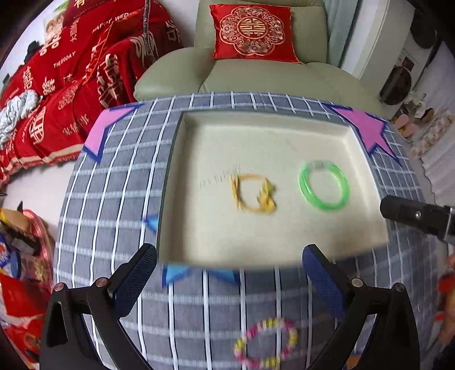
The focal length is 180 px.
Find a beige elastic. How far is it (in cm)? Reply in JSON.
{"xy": [267, 206], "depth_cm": 20.2}
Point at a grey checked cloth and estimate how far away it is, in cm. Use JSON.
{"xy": [187, 324], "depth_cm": 14.8}
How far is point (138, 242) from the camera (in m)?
0.18
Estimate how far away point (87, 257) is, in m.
0.17
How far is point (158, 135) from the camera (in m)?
0.26
